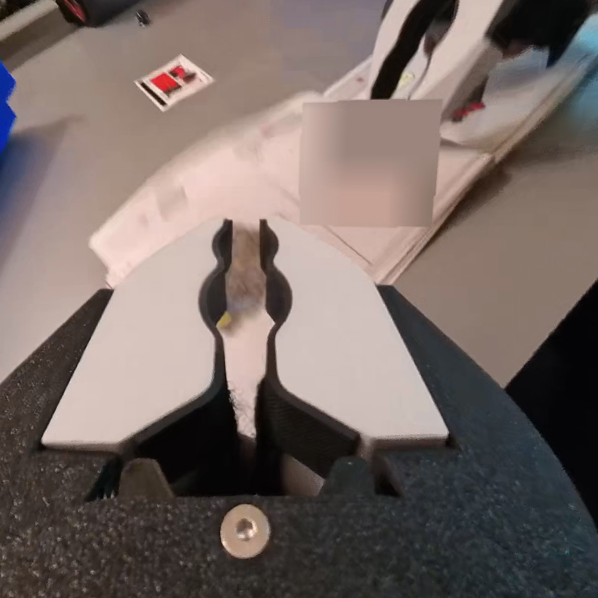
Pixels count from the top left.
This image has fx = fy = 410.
If you stretched a string from the spot at pixel (519,288) straight to the spot at pixel (244,388), how long would it be (millimetres)? Digits only. Answer: 127
Guess how far the spot at pixel (519,288) is from the lens. In millimetres, please. Digits only. Answer: 191
distance from camera to the spot at pixel (162,58) (millimetres)? Digits only. Answer: 355
Please compare the spot at pixel (311,291) and the spot at pixel (244,388) and say which is nearer to the camera. Answer: spot at pixel (311,291)
Determine whether the spot at pixel (162,291) or the spot at pixel (492,330) is closer to the camera. Answer: spot at pixel (162,291)
How far back from the lens is the spot at pixel (292,428) (millimetres)? Digits only. Answer: 76
